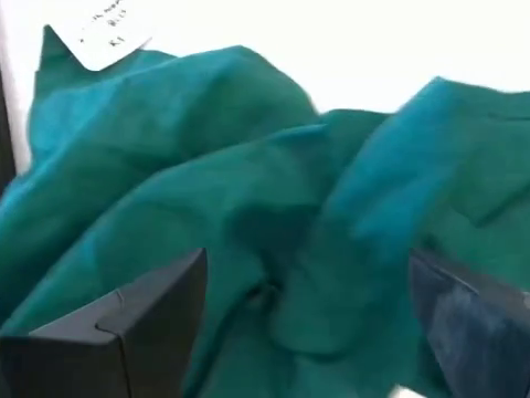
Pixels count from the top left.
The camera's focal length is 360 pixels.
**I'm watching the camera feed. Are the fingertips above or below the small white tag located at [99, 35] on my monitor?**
Below.

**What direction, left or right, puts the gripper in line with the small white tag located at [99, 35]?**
Left.

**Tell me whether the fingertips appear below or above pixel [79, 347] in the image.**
Above.

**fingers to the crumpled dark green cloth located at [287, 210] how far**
1.4 inches.

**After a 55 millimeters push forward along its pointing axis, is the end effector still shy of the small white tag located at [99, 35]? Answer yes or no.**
Yes.

